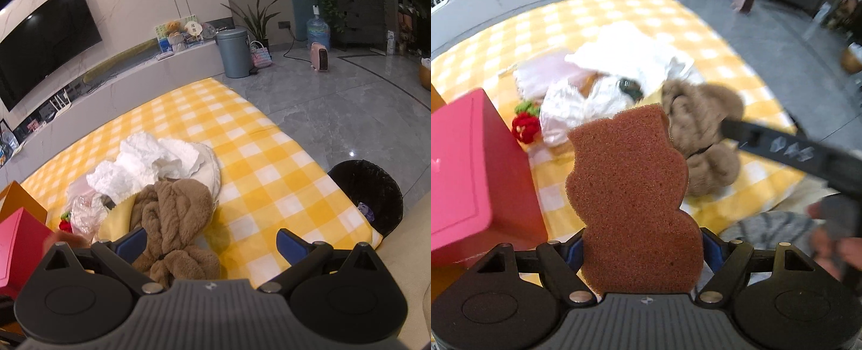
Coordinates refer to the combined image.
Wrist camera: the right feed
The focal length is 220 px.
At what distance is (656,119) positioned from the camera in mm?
102

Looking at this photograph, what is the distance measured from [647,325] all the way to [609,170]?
2.77 inches

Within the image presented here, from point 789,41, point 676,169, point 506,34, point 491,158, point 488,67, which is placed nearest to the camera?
point 676,169

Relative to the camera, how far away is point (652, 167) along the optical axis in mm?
103

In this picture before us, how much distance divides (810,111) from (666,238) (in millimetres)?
1356

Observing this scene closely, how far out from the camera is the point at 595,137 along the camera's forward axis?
10.3 cm

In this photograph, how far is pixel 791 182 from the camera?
0.307 meters

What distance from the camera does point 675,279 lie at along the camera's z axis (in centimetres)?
10.4

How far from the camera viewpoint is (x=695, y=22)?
42.5 cm

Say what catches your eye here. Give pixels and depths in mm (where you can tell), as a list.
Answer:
- crinkled clear bag (569, 111)
- brown fluffy towel (705, 129)
- yellow checked cloth (759, 171): 304 mm
- white cloth (628, 52)
- pink box (453, 174)
- brown bear-shaped sponge (631, 195): 103 mm

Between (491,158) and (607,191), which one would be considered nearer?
(607,191)

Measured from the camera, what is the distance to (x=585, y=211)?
0.344ft

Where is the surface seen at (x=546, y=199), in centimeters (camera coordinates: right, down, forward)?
(-12.1, 2.9, 25.0)

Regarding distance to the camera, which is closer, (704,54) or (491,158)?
(491,158)

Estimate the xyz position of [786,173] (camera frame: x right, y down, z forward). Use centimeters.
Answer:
(22.7, -0.3, 31.0)

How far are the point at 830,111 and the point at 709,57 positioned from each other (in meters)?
1.292

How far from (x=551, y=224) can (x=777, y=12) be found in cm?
265.3

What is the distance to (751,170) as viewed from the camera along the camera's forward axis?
0.302 metres
